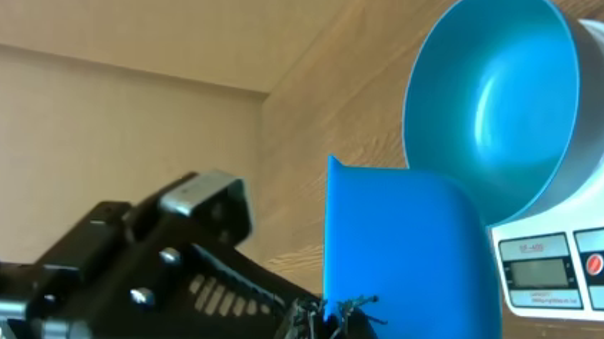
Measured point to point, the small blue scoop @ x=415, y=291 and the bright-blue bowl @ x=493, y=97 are 31.1 cm apart.
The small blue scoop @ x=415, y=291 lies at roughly 10.4 cm from the camera.
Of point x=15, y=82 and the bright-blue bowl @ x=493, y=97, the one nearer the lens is the bright-blue bowl @ x=493, y=97.
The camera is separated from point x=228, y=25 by 77.6 cm.
